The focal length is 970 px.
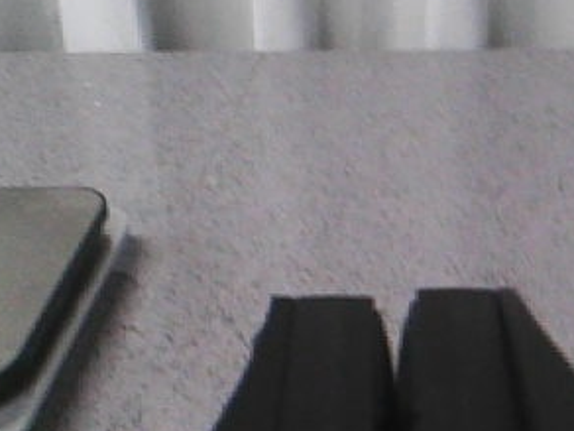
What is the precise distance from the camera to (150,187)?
55.6cm

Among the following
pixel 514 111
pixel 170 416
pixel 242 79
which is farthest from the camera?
pixel 242 79

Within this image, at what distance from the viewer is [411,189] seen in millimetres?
531

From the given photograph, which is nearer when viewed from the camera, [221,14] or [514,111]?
[514,111]

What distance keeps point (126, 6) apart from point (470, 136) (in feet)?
0.97

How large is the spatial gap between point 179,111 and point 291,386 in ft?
1.84

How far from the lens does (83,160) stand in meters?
0.59

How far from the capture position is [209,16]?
29.68 inches

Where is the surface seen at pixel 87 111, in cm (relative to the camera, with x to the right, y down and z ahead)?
(-13.2, -7.0, 65.3)

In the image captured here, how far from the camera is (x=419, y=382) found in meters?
0.09

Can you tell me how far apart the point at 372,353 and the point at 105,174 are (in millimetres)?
493

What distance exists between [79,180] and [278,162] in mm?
113

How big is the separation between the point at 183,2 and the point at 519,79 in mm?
270

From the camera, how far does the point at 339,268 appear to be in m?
0.47

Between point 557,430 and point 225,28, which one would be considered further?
point 225,28

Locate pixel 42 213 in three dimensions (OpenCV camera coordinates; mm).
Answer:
(-116, -2, 477)

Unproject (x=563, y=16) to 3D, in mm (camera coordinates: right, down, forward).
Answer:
(210, -150, 714)

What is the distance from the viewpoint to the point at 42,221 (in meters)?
0.47

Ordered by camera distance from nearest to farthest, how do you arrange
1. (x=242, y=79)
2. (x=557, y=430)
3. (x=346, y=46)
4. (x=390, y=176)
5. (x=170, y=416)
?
(x=557, y=430), (x=170, y=416), (x=390, y=176), (x=242, y=79), (x=346, y=46)

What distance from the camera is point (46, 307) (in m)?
0.41

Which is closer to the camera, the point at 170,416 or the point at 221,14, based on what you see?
the point at 170,416

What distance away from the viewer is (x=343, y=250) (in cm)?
48.5

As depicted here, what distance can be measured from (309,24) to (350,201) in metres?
0.24
